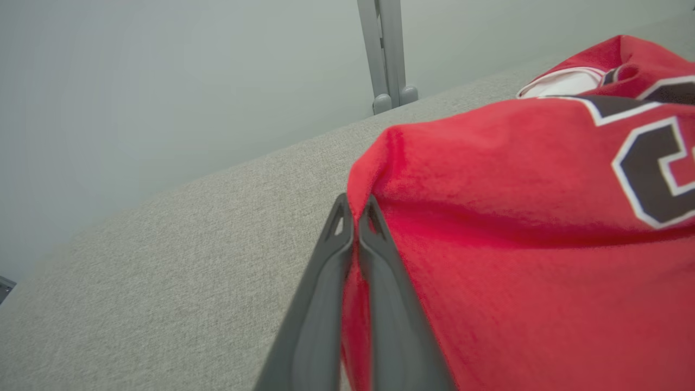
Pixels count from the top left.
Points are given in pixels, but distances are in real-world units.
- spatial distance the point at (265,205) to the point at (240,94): 0.36 metres
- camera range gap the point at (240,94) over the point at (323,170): 0.26 metres
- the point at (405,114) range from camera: 0.28 metres
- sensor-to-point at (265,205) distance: 0.22 metres
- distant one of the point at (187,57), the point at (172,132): The point at (172,132)
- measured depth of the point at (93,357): 0.16 metres
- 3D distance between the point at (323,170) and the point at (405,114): 0.12 metres
